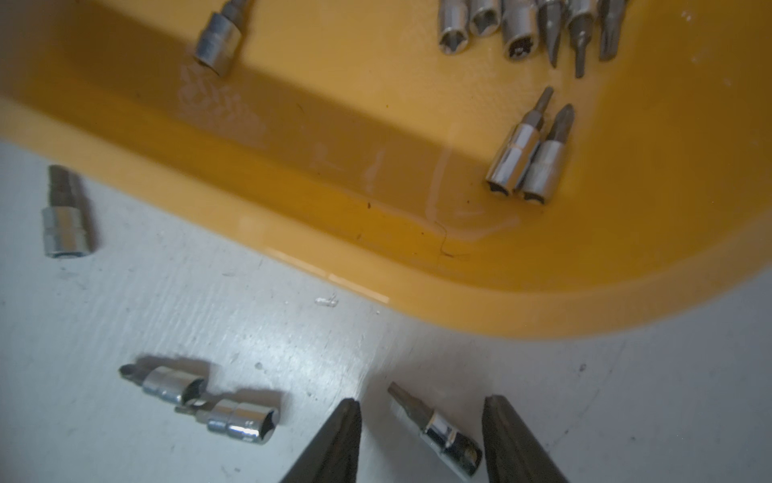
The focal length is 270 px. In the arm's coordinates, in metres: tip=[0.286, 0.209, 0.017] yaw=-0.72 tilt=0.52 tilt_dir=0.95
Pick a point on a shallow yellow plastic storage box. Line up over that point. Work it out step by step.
Shallow yellow plastic storage box: pixel (325, 155)
Where the gripper would land: (410, 399)
Offset right in the image: about -0.033 m
Offset up in the image: about 0.084 m
Image right, in the arm's axes = (cos(yaw), sin(yaw)) = (cos(-0.72), sin(-0.72)) = (0.752, -0.659)
Image up, in the arm's axes = (-sin(yaw), cos(yaw)) = (0.659, 0.752)
Move = offset right * image right + offset up * image up = -0.033 * (0.752, -0.659) + 0.084 * (0.659, 0.752) = (0.031, 0.085) m
New position = tip + move = (0.286, 0.209) + (0.031, 0.085) = (0.317, 0.294) m
Distance to move = sqrt(0.031^2 + 0.085^2) = 0.090 m
Lined up before moving (within 0.02 m)? 0.090 >= 0.02, so no
